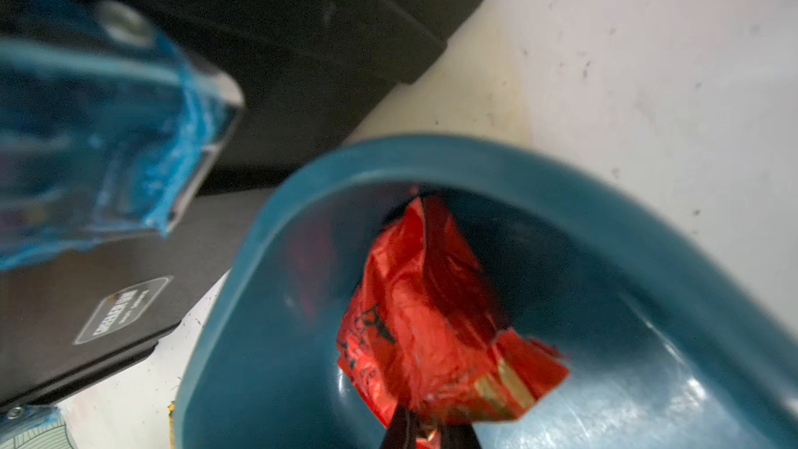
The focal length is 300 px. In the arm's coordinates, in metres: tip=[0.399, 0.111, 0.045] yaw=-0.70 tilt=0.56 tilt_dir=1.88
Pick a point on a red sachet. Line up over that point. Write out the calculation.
Red sachet: pixel (434, 352)
Going straight down, the gripper lands at: (462, 364)
Offset right in the image ~ 0.009 m, ignoring height (the point only appears left of the landing spot because of the viewpoint)
Offset up in the image ~ 0.028 m
Image right, in the arm's axes = (cos(yaw), sin(yaw)) = (cos(-0.70), sin(-0.70)) = (0.765, -0.644)
Image up, in the arm's axes = (-sin(yaw), cos(yaw)) = (0.644, 0.765)
Move = offset right * image right + offset up * image up = 0.009 * (0.765, -0.644) + 0.028 * (0.644, 0.765) = (0.025, 0.016) m
Goal = tip + move = (0.399, 0.111) + (0.025, 0.016) = (0.424, 0.127) m
Distance to move = sqrt(0.025**2 + 0.016**2) = 0.030 m
Lined up already (within 0.02 m)? 0.030 >= 0.02, so no
